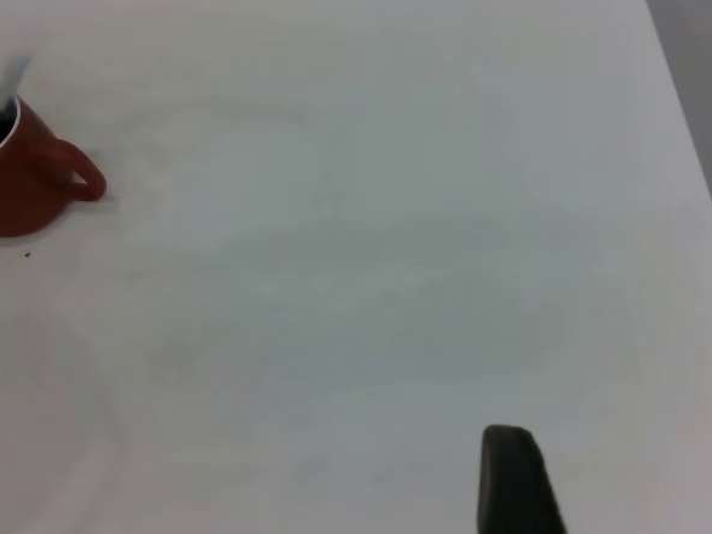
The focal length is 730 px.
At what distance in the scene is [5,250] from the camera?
1.874 ft

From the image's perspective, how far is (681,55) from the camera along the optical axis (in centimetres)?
78.6

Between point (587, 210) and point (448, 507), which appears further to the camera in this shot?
point (587, 210)

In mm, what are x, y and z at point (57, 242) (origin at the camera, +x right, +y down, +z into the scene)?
(-230, -19, 572)

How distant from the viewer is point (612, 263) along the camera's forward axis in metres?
0.537

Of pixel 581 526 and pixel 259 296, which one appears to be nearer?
pixel 581 526

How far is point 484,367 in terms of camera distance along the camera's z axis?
50.2 centimetres

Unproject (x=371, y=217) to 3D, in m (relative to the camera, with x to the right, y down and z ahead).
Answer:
(0.012, -0.038, 0.568)

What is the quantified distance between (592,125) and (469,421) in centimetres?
27.3

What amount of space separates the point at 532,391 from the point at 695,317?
0.421 ft

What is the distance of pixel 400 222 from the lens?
565 mm

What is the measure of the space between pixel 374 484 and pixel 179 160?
0.308m

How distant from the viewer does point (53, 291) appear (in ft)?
1.807

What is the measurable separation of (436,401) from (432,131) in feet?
0.763

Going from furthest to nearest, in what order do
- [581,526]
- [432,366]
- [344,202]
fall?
1. [344,202]
2. [432,366]
3. [581,526]

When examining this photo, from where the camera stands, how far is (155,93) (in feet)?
2.113

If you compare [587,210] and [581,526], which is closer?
[581,526]

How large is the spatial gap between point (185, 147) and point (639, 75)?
384mm

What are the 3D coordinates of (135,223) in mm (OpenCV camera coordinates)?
(-172, -34, 578)

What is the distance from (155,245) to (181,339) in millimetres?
85

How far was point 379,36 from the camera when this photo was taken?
0.664 metres

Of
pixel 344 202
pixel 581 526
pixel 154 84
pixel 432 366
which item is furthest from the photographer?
pixel 154 84

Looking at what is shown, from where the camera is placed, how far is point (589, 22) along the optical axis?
0.659m
